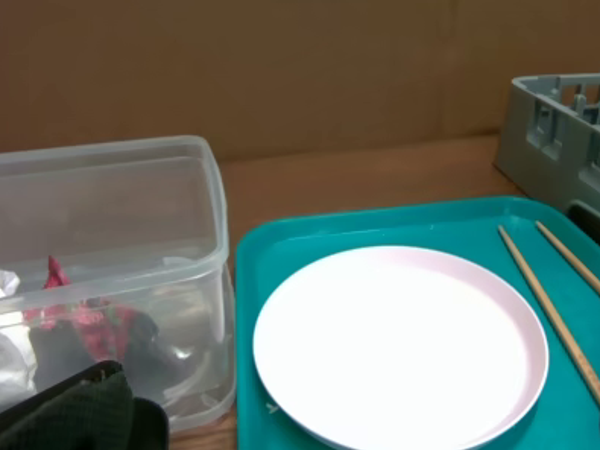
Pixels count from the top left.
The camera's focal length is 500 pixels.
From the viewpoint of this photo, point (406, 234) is 17.5 in away.
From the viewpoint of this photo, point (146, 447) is 9.3 in away.
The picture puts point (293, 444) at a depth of 10.8 in.
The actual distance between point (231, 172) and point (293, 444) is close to 14.4 in.
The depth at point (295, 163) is 23.6 in.
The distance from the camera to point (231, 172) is 23.0 in.
